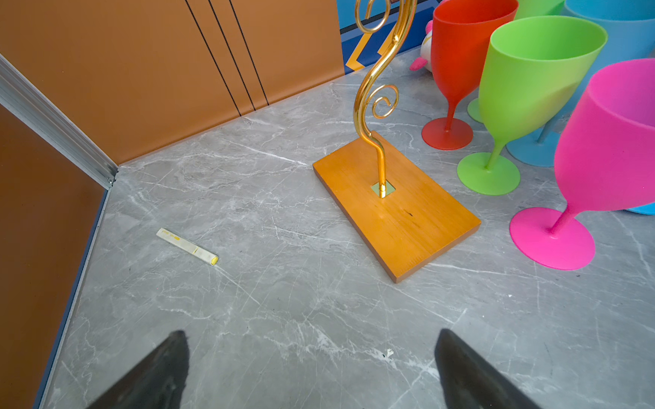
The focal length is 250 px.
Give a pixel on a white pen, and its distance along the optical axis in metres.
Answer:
(187, 248), 0.373 metres

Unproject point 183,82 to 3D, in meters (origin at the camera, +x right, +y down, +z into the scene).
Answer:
(-0.308, -0.243, 0.520)

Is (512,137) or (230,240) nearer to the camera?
(512,137)

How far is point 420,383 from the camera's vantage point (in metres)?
0.246

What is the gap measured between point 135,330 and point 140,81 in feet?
1.459

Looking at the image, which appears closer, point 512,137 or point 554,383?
point 554,383

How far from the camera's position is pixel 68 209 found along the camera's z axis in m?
0.462

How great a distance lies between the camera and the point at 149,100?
1.710 feet

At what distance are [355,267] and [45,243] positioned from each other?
51.6 cm

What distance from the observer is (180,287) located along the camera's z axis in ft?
1.135

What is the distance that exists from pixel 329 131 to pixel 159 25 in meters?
0.361

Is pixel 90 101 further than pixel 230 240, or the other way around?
pixel 90 101

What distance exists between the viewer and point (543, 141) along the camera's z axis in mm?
377

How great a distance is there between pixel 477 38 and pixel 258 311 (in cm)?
38.5

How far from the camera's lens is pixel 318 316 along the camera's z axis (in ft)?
0.967

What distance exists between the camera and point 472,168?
372 millimetres

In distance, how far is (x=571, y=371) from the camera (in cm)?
23.6

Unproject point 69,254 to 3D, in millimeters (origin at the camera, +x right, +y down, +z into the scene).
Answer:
(-468, 86, 434)
